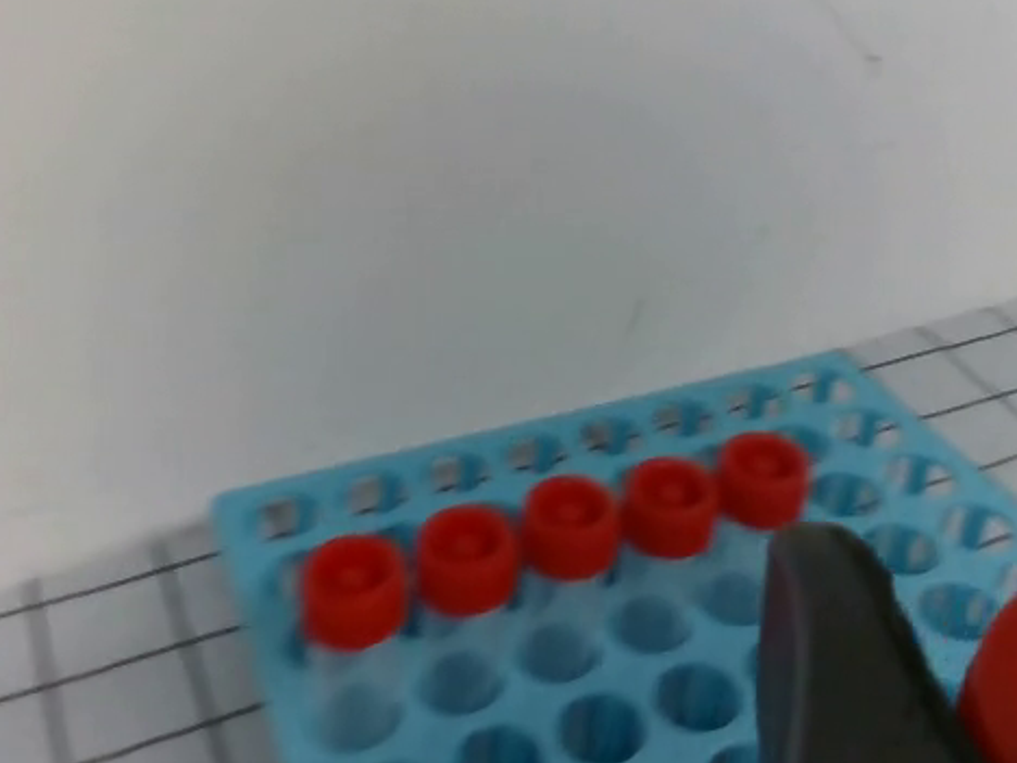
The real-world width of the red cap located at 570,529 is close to 0.028 meters.
